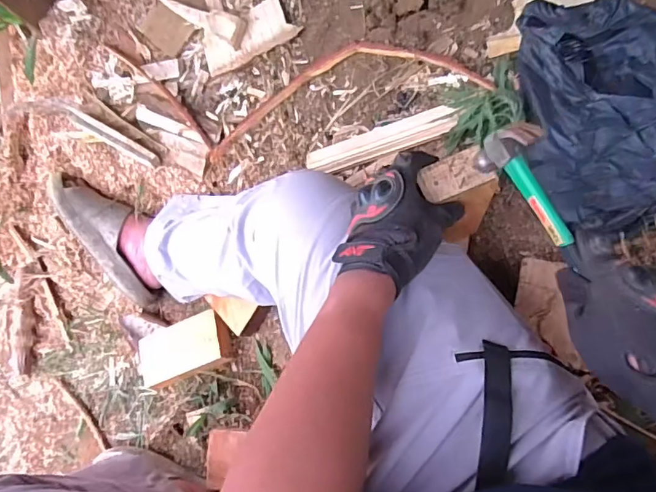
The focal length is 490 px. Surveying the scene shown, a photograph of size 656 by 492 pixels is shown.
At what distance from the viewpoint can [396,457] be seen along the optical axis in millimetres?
389

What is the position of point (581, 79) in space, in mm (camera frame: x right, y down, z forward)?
(306, -201, 576)

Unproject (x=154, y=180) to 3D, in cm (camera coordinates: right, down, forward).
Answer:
(-32.3, -12.3, 91.8)

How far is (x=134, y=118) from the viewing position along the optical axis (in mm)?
896

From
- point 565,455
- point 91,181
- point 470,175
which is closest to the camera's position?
point 565,455

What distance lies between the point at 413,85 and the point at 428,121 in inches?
2.90

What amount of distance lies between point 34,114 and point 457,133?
788 millimetres

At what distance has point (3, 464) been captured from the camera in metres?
1.05

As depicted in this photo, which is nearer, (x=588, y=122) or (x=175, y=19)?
(x=588, y=122)

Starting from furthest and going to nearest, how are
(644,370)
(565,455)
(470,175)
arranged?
(470,175)
(565,455)
(644,370)

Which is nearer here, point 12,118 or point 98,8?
point 98,8

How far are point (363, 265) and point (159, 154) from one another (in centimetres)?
60.9

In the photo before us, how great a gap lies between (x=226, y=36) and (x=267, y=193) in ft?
1.20

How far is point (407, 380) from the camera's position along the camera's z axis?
41.5cm

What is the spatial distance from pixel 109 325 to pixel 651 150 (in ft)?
3.02

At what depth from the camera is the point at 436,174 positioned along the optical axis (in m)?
0.51

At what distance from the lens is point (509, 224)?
0.64 meters

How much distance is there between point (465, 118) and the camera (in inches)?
25.52

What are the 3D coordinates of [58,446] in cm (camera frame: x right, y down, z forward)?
(-53.6, 39.9, 100.5)

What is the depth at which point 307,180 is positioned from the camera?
0.58 m

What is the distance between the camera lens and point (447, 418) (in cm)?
39.5

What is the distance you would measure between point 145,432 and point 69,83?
2.116ft
